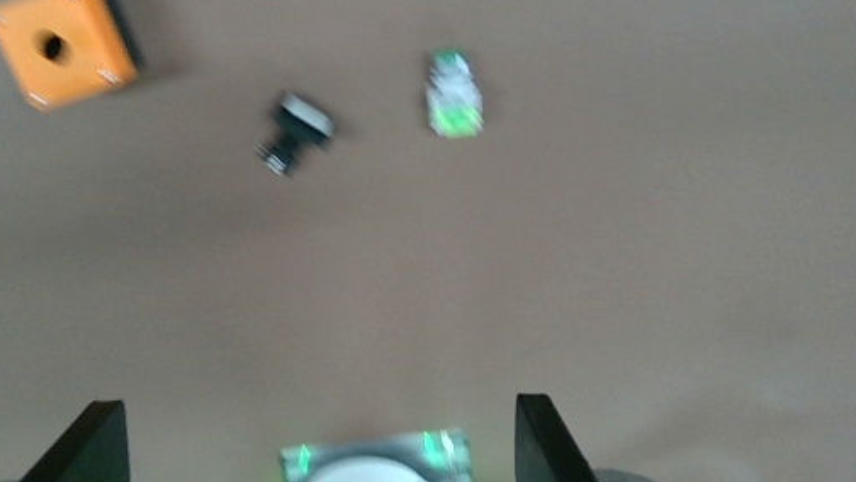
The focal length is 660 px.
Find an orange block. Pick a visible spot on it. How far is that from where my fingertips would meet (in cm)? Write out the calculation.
Where the fingertips would meet: at (325, 412), depth ≈ 16.4 cm
Orange block: at (58, 36), depth ≈ 47.9 cm
Forward = object depth - fingertip depth = 47.9 - 16.4 = 31.5 cm
Right of the fingertips ≈ -21.5 cm
Down from the fingertips ≈ -15.5 cm
Straight-line distance = sqrt(forward^2 + right^2 + down^2) = sqrt(31.5^2 + (-21.5)^2 + (-15.5)^2) = 41.2 cm
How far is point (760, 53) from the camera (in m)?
0.541
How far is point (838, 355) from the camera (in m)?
0.647
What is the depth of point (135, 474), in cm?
70.0
